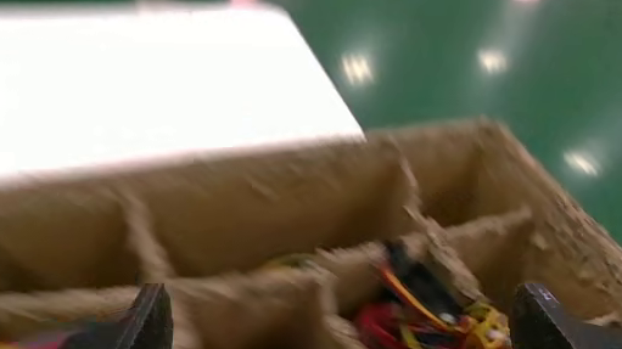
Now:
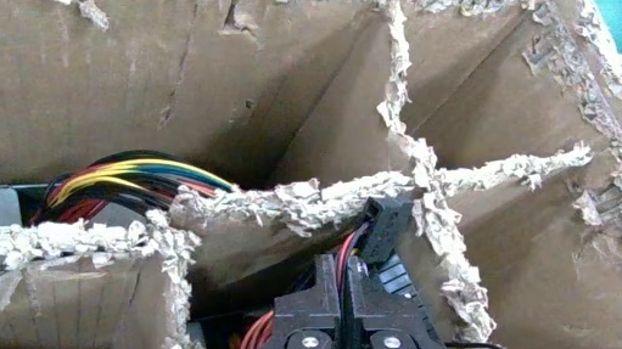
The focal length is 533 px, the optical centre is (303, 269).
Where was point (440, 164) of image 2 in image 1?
[461, 238]
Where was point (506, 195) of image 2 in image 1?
[492, 236]
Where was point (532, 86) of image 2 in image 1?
[496, 179]
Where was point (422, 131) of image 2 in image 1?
[446, 221]
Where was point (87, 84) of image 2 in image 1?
[261, 222]
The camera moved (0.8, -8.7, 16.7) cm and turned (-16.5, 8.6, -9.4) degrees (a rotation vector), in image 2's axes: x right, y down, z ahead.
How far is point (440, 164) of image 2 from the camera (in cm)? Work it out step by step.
Match in image 1: (461, 238)
Lens distortion: small
Corrected for the turn = (461, 238) rotated by (16.5, -8.6, 9.4) degrees = (399, 102)
Shift in y = 102 - 164 = -62 px
Pixels from centre = 102 - 269 = -167 px
Depth = (focal length * move down - pixels from centre * move ahead) / shift = (533 * (-8.7) - (-167) * 16.7) / (-62) = (-4637.1 - (-2788.9)) / (-62) = -1848.2 / (-62) = 29.8 cm
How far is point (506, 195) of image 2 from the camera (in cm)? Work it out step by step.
Match in image 1: (492, 236)
Lens distortion: small
Corrected for the turn = (492, 236) rotated by (16.5, -8.6, 9.4) degrees = (429, 106)
Shift in y = 106 - 195 = -89 px
Pixels from centre = 106 - 269 = -163 px
Depth = (focal length * move down - pixels from centre * move ahead) / shift = (533 * (-8.7) - (-163) * 16.7) / (-89) = (-4637.1 - (-2722.1)) / (-89) = -1915 / (-89) = 21.5 cm
